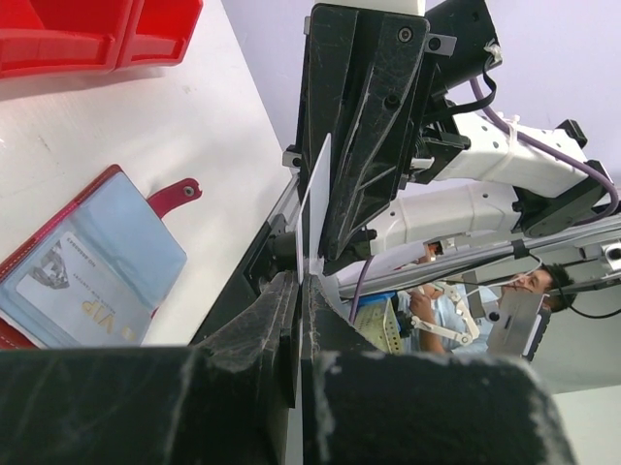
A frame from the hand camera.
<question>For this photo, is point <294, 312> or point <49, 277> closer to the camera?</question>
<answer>In the comparison between point <294, 312> and point <49, 277>, the closer to the camera is point <294, 312>.</answer>
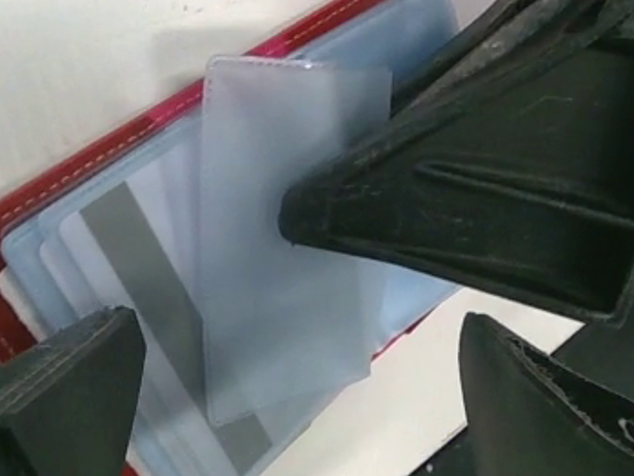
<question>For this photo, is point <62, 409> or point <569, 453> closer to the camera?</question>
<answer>In the comparison between point <62, 409> and point <569, 453>, the closer to the camera is point <569, 453>.</answer>
